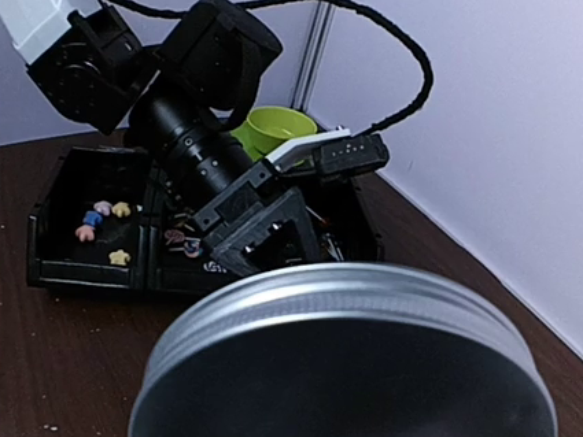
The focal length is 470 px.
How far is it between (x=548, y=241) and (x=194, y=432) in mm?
615

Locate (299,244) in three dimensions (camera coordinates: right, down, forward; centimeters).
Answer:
(0.5, 1.6, 27.9)

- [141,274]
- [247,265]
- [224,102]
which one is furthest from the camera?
[141,274]

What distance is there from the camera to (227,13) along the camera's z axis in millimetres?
287

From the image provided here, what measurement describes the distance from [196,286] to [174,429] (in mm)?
373

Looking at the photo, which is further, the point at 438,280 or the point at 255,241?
the point at 255,241

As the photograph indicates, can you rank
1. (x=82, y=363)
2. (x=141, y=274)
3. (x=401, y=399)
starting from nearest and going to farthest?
(x=401, y=399), (x=82, y=363), (x=141, y=274)

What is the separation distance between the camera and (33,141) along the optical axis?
64.0 centimetres

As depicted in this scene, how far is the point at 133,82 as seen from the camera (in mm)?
304

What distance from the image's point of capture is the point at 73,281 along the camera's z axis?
409 millimetres

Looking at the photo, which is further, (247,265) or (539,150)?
(539,150)

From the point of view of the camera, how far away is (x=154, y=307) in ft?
1.485

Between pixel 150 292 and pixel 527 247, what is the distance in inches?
19.47

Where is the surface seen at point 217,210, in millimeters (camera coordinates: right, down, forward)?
(-46, -5, 286)

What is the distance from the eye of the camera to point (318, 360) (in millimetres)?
66

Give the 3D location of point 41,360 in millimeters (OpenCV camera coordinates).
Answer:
(-229, 126, 369)

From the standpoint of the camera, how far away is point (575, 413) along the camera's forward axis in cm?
43.7

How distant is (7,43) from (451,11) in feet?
2.197

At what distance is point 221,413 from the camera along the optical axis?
0.070m

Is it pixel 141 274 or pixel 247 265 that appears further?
pixel 141 274

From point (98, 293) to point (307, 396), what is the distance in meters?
0.413

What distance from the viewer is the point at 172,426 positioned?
0.236ft
